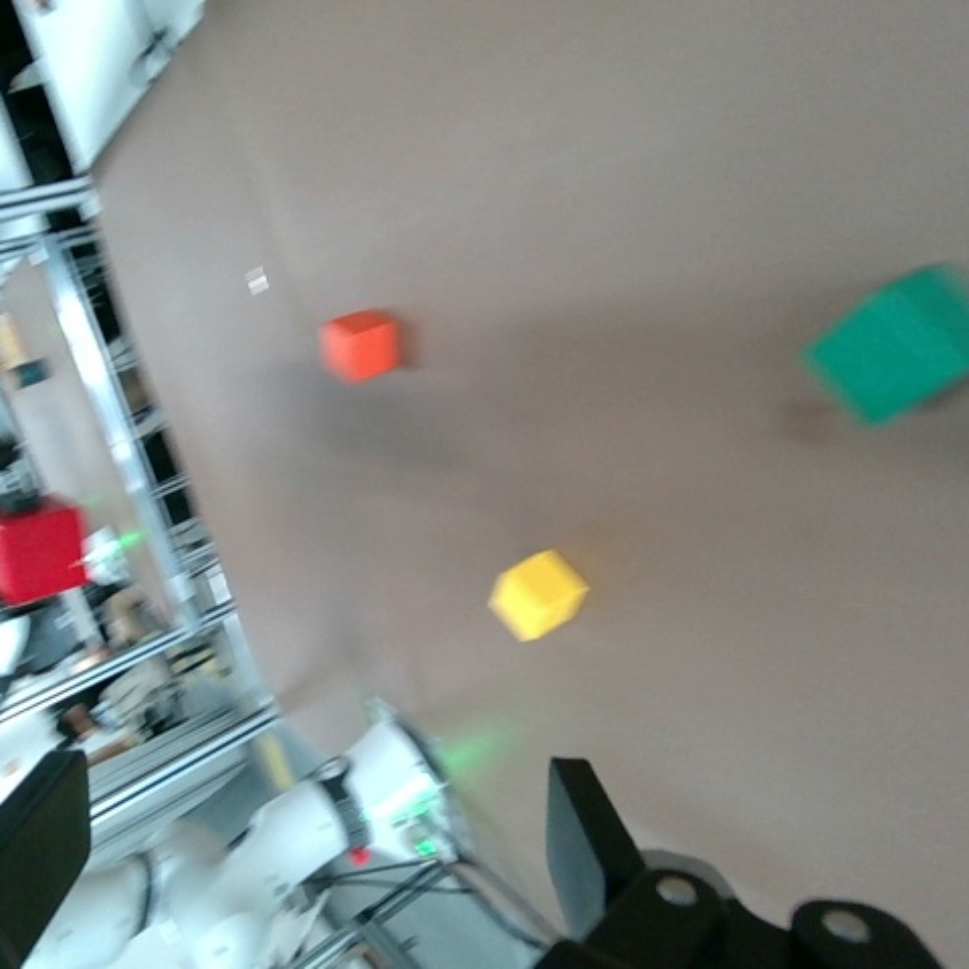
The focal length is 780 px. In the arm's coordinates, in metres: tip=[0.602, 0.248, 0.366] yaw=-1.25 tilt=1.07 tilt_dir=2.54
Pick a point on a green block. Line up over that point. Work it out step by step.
Green block: pixel (925, 332)
Going straight down, the gripper lands: right of the image
Gap right in the image ≈ -0.029 m
Gap up in the image ≈ -0.007 m
Image right, in the arm's axes = (cos(yaw), sin(yaw)) = (cos(-1.25), sin(-1.25)) = (0.315, -0.949)
Image up, in the arm's axes = (-sin(yaw), cos(yaw)) = (0.949, 0.315)
Move = gap right * image right + gap up * image up = -0.029 * (0.315, -0.949) + (-0.007) * (0.949, 0.315) = (-0.016, 0.025) m
Target = tip + move = (0.602, 0.248) + (-0.016, 0.025) = (0.586, 0.273) m
Distance to move = sqrt((-0.016)^2 + 0.025^2) = 0.030 m
Lined up already (within 0.02 m)? 0.030 >= 0.02, so no
